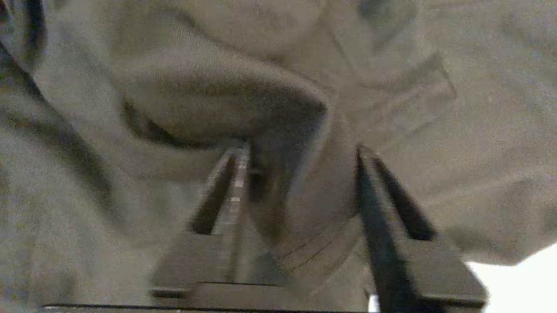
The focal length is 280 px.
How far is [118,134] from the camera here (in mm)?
106

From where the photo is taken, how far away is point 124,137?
106 millimetres

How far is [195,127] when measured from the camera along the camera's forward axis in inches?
4.40

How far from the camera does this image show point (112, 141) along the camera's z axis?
107 millimetres

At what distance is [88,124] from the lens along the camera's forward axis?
104 mm

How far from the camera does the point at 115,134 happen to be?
4.18 inches
